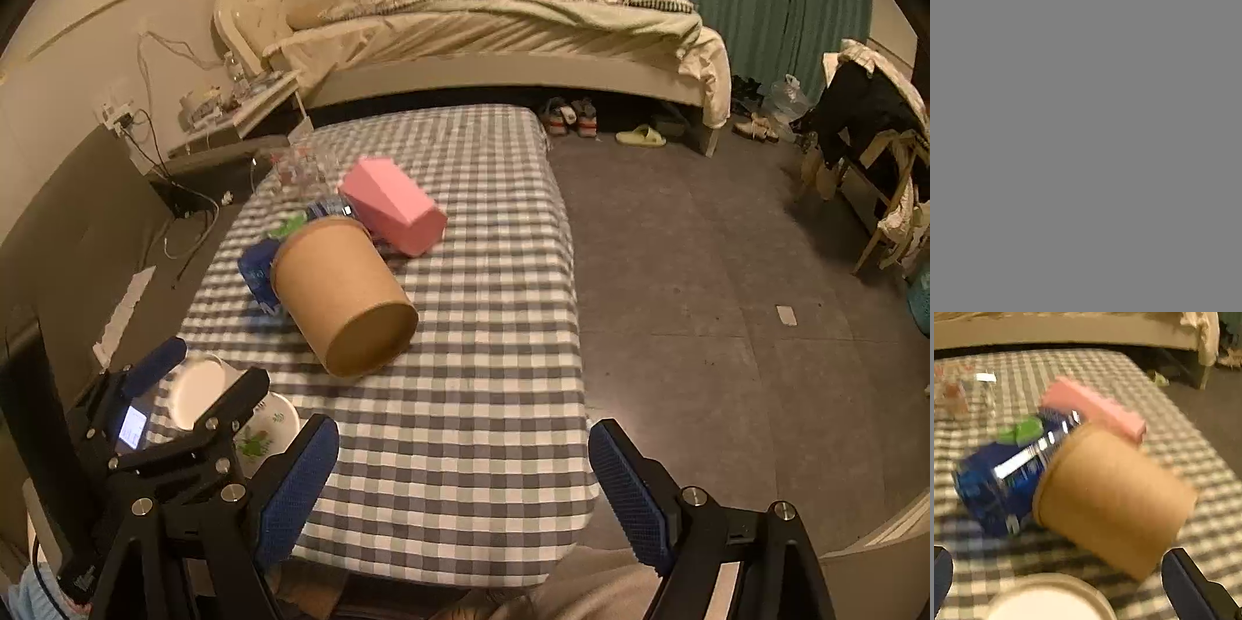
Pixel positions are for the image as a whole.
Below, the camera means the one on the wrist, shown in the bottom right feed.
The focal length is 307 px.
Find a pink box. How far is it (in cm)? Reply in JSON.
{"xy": [1093, 409], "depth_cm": 27.7}
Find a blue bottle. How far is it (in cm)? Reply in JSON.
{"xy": [1009, 483], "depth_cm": 19.7}
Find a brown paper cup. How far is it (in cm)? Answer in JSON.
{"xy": [1115, 503], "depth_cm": 17.7}
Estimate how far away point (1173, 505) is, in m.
0.170
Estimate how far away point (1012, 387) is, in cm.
42.0
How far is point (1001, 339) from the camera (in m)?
1.332
